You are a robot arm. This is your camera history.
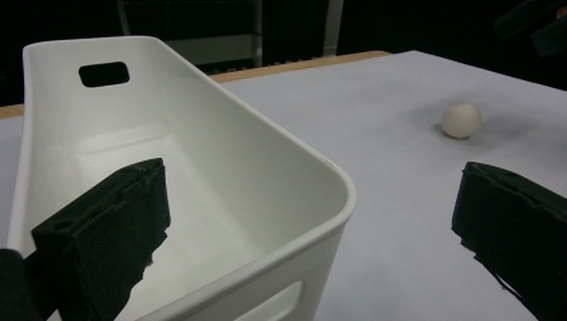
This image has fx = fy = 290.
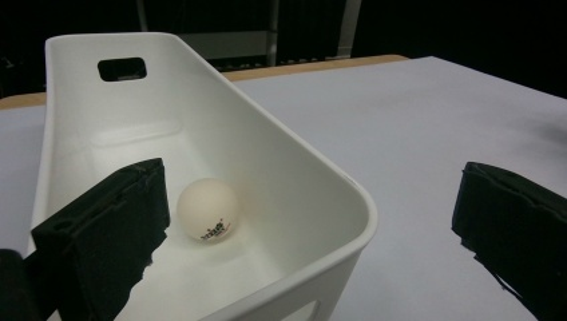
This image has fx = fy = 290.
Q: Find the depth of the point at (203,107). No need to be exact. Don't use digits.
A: Twenty-three centimetres.
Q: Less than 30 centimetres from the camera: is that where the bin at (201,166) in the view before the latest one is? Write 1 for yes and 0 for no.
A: 1
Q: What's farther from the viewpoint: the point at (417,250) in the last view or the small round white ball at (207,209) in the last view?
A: The point at (417,250) in the last view.
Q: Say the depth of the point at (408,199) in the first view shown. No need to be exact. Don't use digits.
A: Twenty-five centimetres.
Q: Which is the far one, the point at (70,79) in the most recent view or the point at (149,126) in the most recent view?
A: The point at (149,126) in the most recent view.
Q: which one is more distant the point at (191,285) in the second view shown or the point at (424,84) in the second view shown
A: The point at (424,84) in the second view shown.
